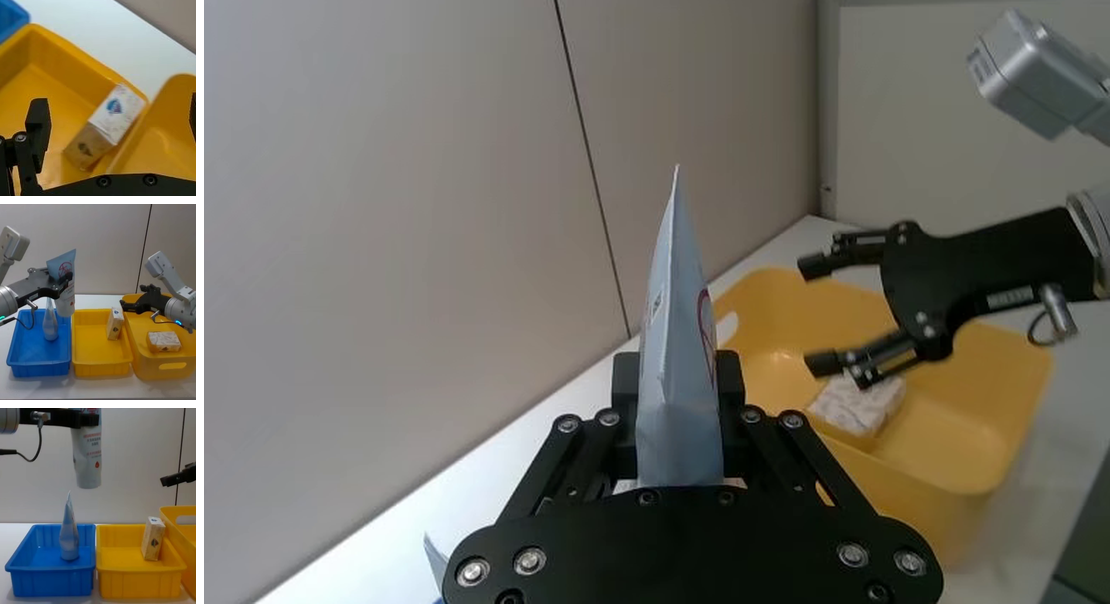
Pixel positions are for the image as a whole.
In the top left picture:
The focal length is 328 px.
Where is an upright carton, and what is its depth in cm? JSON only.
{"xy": [104, 129], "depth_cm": 29.7}
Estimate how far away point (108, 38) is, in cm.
50.4
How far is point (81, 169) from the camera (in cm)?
37.0
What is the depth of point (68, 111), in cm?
41.1
